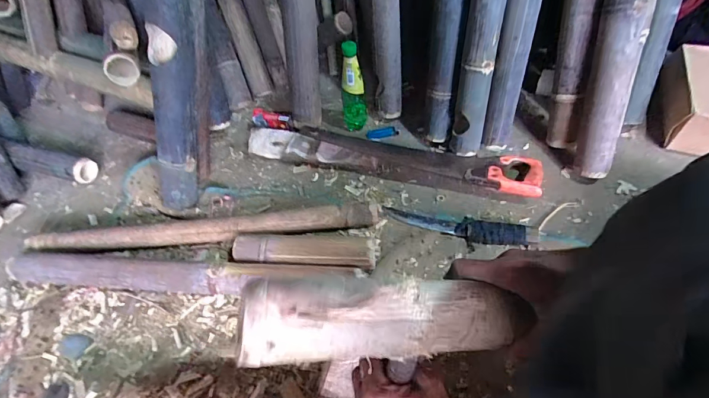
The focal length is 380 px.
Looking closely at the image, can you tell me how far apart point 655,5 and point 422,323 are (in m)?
0.751

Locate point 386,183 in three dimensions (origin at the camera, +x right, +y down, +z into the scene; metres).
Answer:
(0.069, -0.032, 0.827)

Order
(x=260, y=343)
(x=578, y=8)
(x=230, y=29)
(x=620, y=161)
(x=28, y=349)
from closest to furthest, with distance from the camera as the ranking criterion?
1. (x=260, y=343)
2. (x=28, y=349)
3. (x=578, y=8)
4. (x=620, y=161)
5. (x=230, y=29)

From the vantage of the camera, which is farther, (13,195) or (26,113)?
(26,113)

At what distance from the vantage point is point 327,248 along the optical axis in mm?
667

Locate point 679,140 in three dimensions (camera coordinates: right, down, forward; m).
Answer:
(0.698, -0.126, 0.824)

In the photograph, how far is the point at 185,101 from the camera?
0.712 meters

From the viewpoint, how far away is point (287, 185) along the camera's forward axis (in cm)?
84.7

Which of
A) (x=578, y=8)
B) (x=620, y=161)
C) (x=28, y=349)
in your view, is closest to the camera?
(x=28, y=349)

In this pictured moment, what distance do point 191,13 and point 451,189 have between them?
59.1 centimetres

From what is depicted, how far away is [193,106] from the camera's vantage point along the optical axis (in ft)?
2.442

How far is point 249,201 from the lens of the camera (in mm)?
804

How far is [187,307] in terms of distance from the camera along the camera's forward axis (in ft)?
2.229

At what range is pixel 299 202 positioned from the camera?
0.804 metres

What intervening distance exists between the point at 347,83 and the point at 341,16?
19.1cm

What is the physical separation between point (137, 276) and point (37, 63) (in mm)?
505

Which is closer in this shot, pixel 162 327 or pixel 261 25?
pixel 162 327

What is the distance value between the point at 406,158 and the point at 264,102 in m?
0.438

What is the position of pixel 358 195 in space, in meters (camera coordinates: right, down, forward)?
(0.008, -0.008, 0.816)

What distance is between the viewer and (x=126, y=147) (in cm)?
94.4

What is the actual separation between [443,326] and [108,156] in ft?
3.117

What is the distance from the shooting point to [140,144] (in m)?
0.941
